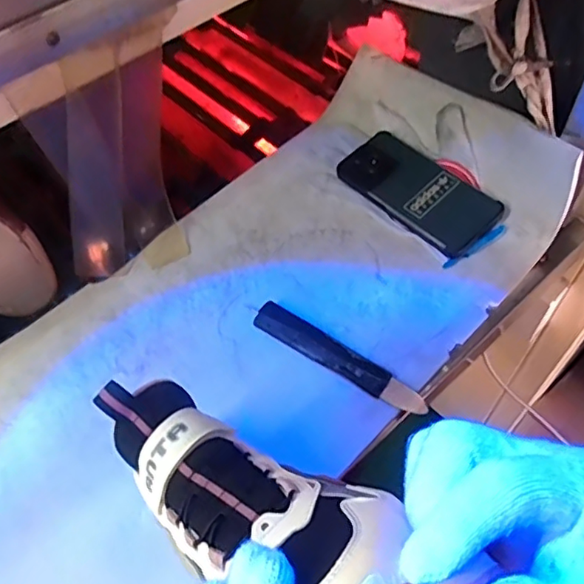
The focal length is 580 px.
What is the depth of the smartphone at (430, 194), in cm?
59.4
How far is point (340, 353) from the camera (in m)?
0.49
